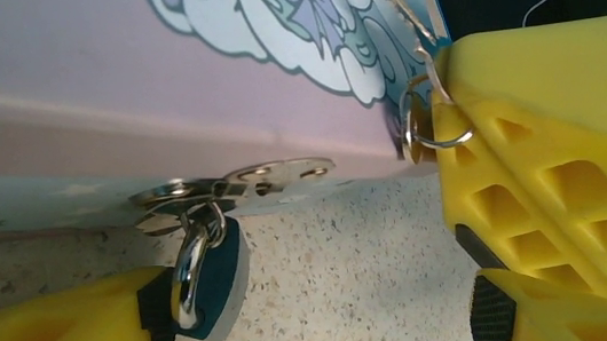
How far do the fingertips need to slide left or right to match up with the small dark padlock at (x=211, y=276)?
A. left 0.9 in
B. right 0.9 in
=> A.
